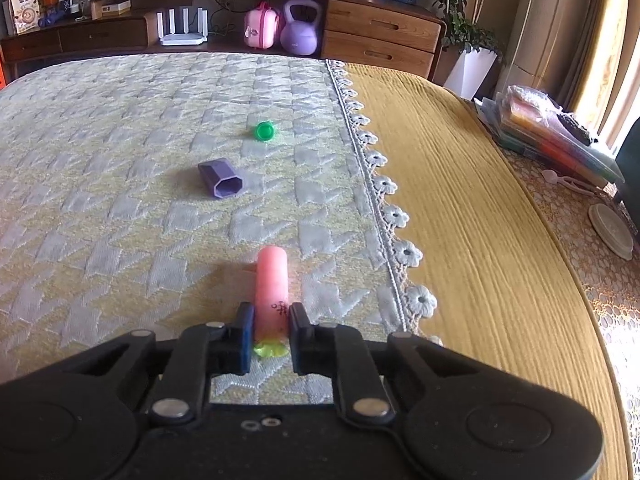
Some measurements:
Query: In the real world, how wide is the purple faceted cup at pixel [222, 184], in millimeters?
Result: 23 millimeters
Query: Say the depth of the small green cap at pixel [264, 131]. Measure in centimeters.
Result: 28.1 centimeters
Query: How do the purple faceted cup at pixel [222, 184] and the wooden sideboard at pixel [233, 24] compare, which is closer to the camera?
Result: the purple faceted cup
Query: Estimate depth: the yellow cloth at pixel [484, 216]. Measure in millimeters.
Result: 241 millimeters
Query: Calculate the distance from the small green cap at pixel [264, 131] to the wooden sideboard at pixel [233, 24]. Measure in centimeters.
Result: 163.7 centimeters
